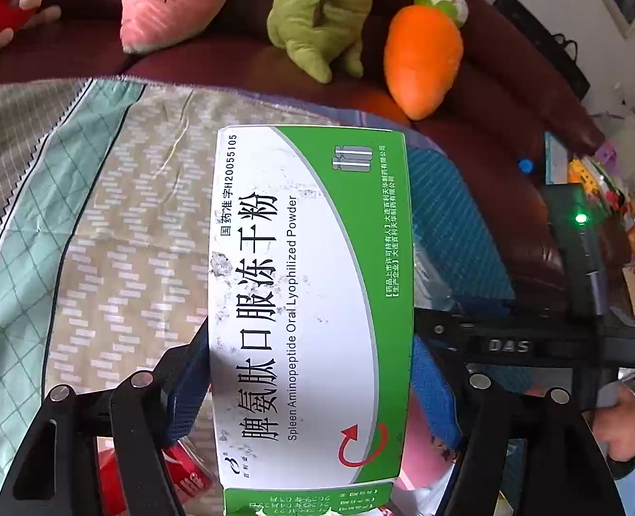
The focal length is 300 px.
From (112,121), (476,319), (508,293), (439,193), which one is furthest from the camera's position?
(439,193)

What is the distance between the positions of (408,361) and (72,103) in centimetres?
41.4

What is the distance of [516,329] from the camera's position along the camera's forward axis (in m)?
0.12

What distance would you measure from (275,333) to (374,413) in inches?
1.78

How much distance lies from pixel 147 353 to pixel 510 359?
0.722 feet

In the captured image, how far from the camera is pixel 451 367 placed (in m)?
0.08

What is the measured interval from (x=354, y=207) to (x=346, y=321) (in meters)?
0.04

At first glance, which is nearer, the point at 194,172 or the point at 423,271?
the point at 194,172

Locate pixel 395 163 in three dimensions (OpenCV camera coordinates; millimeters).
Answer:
(29, -34, 105)

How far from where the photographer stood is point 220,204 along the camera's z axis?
0.10m

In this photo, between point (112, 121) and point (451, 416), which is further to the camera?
point (112, 121)

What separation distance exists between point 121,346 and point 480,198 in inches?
28.31

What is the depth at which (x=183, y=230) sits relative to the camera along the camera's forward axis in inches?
9.15

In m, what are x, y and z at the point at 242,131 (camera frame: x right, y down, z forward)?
(-0.027, -0.046, 0.100)

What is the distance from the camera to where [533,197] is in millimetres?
830

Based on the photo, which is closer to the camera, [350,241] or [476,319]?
[350,241]

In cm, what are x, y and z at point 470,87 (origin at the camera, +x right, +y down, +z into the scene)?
(52.9, -57.1, 81.9)

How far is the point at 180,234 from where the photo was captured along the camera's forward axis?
9.04 inches

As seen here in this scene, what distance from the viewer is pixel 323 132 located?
103 millimetres

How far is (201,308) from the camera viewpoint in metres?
0.21

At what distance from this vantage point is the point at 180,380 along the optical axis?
72 mm

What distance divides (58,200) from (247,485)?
264mm

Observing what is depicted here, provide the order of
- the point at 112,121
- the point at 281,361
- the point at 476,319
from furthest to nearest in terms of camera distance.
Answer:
the point at 112,121 → the point at 476,319 → the point at 281,361
